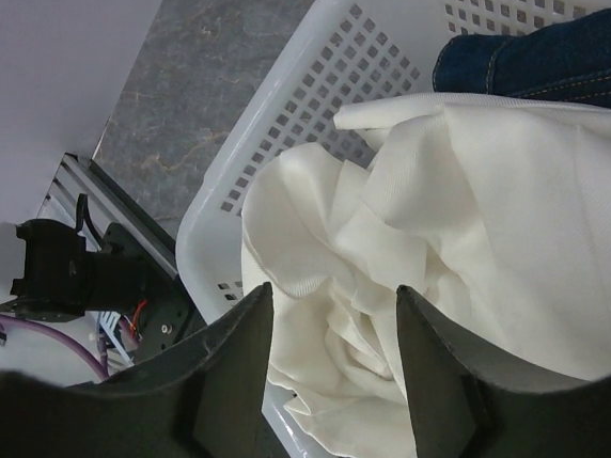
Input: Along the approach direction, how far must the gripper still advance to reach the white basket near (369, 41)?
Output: 20.3 centimeters
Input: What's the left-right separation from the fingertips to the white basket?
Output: 2.3 centimeters to the right
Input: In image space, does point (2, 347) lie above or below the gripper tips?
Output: below
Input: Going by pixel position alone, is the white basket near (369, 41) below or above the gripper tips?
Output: above
